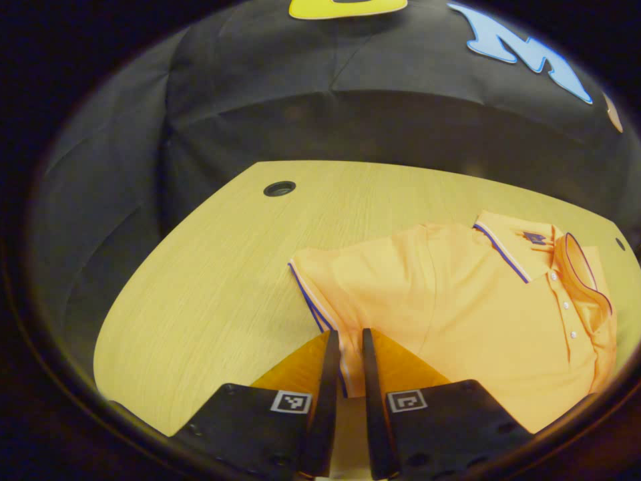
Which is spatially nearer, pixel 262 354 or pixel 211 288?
pixel 262 354

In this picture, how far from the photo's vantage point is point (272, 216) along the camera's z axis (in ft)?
0.986

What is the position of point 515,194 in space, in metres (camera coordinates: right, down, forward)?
(0.407, -0.117, 0.301)

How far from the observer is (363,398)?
0.323 feet

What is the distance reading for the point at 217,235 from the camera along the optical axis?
0.912 feet

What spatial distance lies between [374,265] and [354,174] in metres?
0.268

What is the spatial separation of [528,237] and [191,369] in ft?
1.424

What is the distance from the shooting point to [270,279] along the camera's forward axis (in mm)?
208

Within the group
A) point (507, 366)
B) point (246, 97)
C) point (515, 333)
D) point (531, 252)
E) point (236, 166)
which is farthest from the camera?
point (236, 166)

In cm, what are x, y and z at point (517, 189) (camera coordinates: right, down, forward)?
(44.5, -14.1, 32.0)

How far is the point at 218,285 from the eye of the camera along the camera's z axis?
0.206 metres

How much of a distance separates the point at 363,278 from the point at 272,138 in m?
0.485

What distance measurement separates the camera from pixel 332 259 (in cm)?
20.5

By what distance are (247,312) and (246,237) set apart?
0.402ft

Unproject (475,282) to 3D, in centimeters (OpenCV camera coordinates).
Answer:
(14.8, 4.6, 16.4)

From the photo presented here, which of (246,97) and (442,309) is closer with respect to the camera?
(442,309)

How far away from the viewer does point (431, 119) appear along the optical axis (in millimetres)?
330

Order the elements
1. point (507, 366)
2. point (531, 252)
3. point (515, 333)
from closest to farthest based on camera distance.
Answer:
point (507, 366)
point (515, 333)
point (531, 252)

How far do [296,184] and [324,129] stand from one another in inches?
7.40

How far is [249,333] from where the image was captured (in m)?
0.159

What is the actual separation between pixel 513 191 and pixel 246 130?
2.263 feet

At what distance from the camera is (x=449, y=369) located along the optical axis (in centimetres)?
10.9

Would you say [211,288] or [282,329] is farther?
[211,288]
